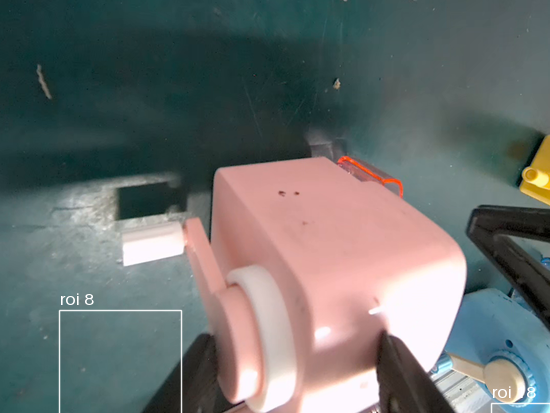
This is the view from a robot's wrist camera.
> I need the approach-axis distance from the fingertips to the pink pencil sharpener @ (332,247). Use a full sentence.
Ignoring sideways offset, the pink pencil sharpener @ (332,247) is ahead of the fingertips along the gripper's pointing direction by 11 mm.
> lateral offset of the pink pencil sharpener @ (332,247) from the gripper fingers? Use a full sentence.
The lateral move that lines the hand up with the pink pencil sharpener @ (332,247) is 9 mm right.
